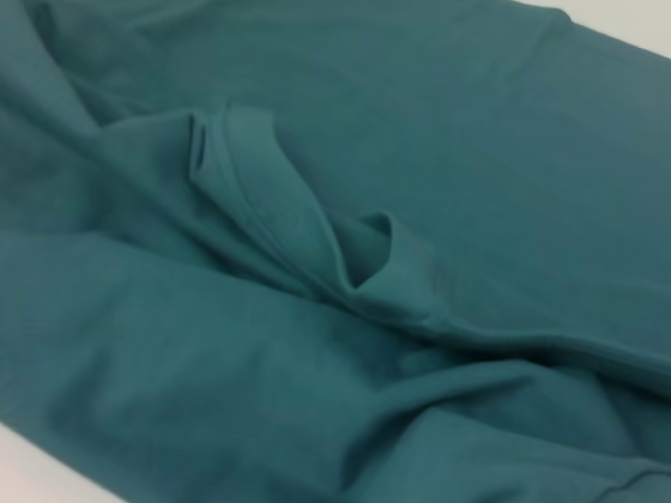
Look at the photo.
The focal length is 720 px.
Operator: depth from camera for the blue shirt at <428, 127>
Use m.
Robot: Around 0.423 meters.
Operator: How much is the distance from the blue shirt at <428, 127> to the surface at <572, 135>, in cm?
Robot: Around 8.6 centimeters.
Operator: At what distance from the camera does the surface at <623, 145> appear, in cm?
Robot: Around 43.1 centimeters.
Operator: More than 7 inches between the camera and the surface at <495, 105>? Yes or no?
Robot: Yes.
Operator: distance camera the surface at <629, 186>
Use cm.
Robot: Around 40.5 centimeters.
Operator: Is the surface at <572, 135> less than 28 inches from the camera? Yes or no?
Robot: Yes.
